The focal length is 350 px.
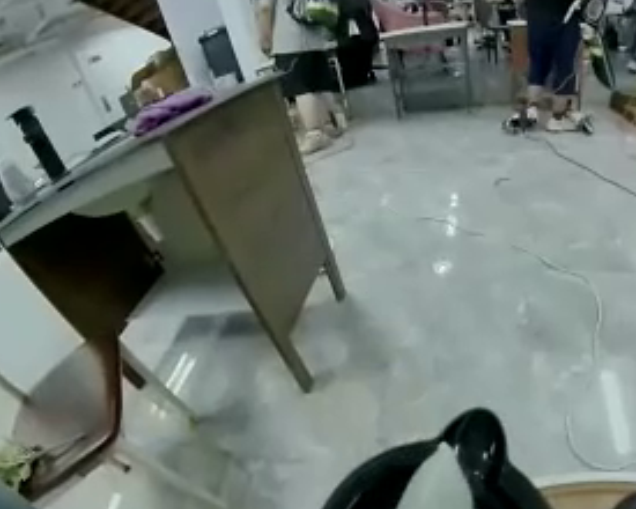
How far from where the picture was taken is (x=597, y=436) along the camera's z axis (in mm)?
574

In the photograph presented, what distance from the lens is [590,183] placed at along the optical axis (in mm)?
1584

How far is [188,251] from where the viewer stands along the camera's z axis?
143.7 cm

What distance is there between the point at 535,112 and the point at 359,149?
1.397m

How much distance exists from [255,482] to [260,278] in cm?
53.8

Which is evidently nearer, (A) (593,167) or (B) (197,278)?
(B) (197,278)

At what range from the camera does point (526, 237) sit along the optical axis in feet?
4.360

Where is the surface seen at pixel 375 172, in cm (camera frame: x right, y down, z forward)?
(36.5, -55.0, 236.6)

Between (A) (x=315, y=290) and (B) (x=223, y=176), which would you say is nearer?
(B) (x=223, y=176)

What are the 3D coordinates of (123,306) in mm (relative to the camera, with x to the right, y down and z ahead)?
(-743, 159, 1307)

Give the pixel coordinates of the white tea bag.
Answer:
(429, 491)

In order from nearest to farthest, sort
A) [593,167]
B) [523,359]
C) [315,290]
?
[523,359] → [315,290] → [593,167]

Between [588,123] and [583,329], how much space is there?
2.238m

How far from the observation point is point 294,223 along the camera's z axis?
1.033 metres

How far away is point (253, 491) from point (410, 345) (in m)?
0.633

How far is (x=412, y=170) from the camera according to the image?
2.244m

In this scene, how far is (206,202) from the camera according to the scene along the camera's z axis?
700 mm

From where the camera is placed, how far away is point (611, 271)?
3.330ft
